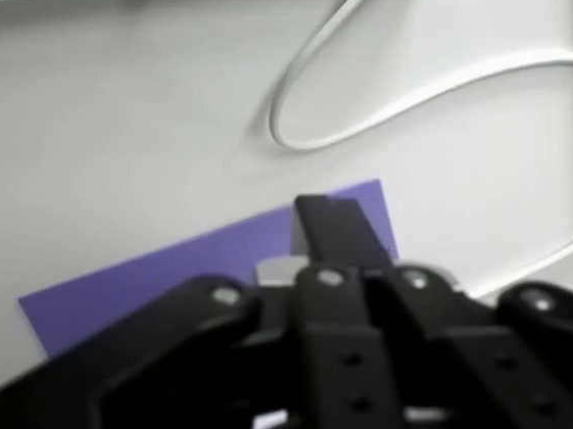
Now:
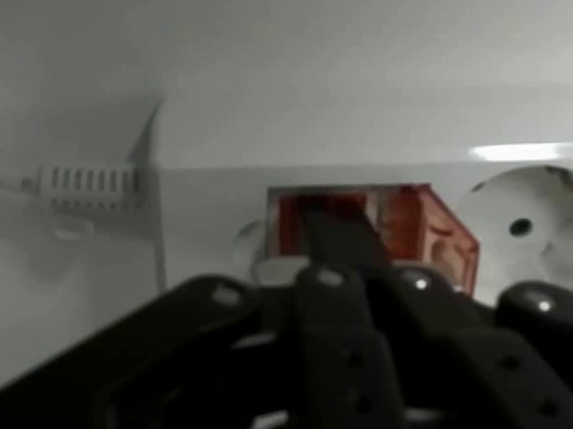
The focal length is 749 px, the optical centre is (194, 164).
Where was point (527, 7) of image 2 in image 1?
out of view
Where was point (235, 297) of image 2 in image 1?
on the gripper
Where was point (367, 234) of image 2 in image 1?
on the gripper
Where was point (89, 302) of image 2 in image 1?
out of view
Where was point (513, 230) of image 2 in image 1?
out of view
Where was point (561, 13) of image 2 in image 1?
out of view
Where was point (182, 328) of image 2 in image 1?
on the gripper
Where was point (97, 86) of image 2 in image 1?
out of view
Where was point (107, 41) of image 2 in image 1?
out of view
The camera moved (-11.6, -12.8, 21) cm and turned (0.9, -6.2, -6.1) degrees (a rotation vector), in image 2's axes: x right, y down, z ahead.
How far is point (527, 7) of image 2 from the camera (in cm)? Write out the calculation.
In image 1: out of view, so can't triangulate
Depth ≈ 19.6 cm
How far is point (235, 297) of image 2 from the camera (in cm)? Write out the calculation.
In image 1: it moves with the camera, so can't triangulate
Depth ≈ 11.9 cm
